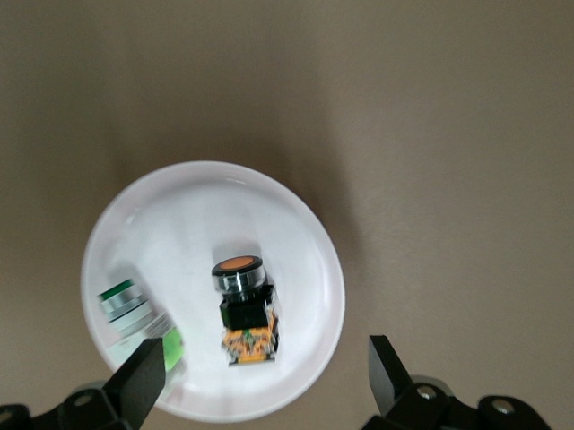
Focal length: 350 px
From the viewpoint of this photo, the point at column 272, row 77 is 0.24 m away.
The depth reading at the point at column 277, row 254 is 0.24 m.
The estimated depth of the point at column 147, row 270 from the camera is 0.25 m.
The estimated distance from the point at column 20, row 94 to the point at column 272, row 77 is 0.19 m.
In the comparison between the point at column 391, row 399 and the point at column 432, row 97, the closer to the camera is the point at column 391, row 399.
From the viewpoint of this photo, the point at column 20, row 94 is 0.25 m away.
